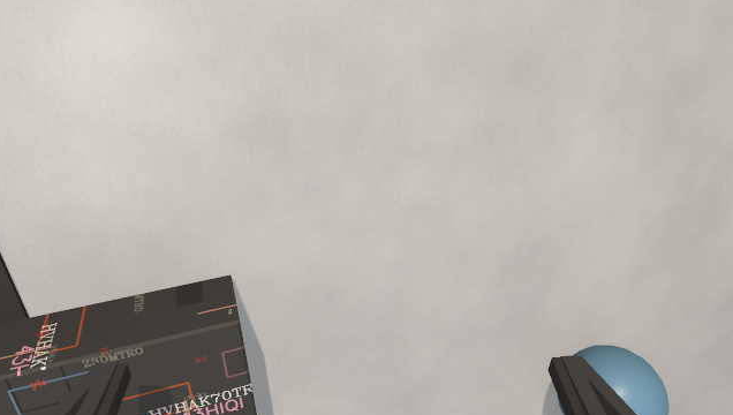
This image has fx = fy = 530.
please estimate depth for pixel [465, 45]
6.3 in

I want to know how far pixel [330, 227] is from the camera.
6.9 in

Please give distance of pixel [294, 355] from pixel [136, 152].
3.7 in

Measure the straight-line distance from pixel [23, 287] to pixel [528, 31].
6.6 in

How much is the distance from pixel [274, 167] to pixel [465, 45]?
2.7 in

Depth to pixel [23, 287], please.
5.9 in

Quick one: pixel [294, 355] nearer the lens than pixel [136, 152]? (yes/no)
no

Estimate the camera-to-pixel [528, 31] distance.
6.5 in

